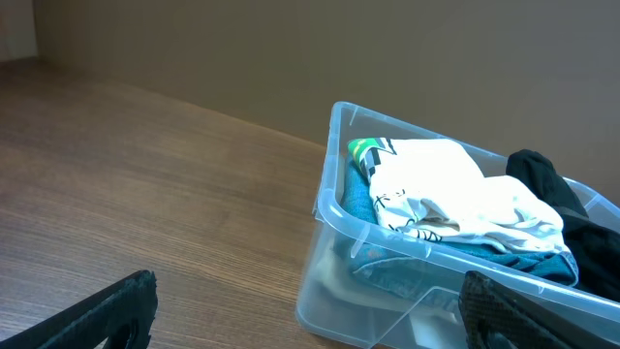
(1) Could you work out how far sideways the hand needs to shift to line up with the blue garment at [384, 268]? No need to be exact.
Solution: Right by 5 centimeters.
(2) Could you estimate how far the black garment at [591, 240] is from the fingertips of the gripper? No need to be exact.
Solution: About 35 centimeters.
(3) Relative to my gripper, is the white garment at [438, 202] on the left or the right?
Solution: Right.
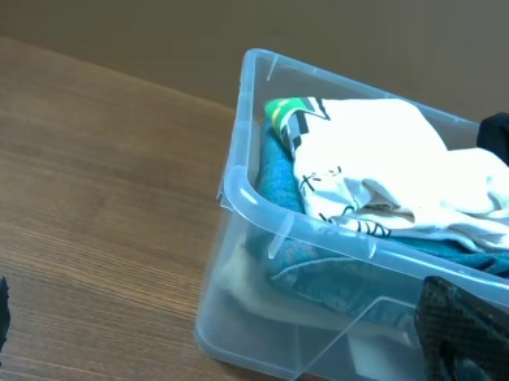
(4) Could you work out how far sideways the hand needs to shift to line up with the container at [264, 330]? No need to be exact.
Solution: Right by 3 centimeters.
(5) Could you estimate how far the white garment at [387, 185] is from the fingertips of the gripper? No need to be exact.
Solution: About 17 centimeters.
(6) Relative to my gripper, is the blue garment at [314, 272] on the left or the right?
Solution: Right.
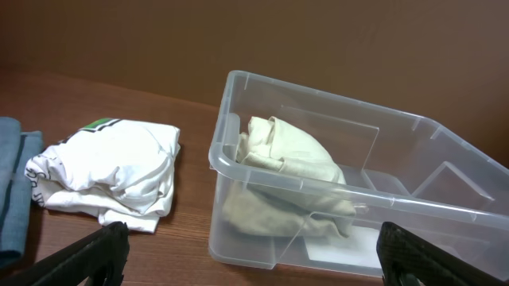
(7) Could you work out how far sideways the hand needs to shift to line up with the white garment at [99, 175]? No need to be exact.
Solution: Left by 17 centimeters.
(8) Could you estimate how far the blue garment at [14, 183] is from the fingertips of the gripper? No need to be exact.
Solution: About 29 centimeters.
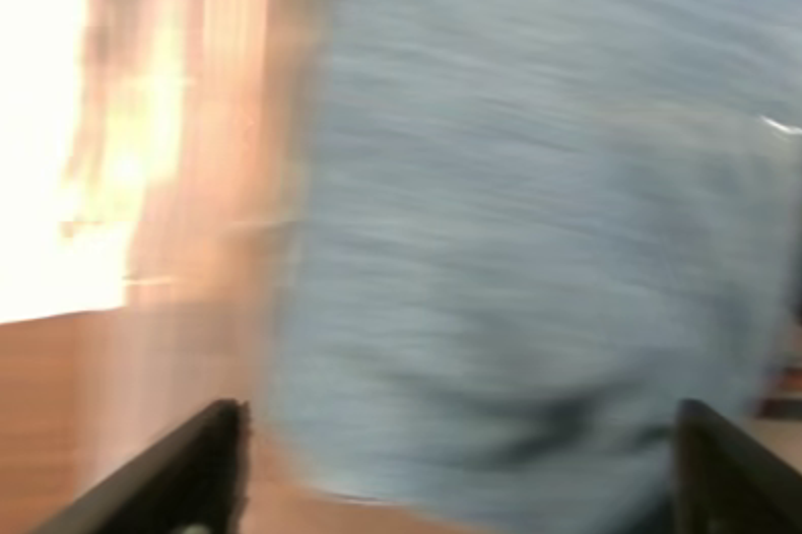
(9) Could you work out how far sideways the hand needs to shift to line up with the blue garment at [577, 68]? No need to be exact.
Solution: Right by 3 centimeters.
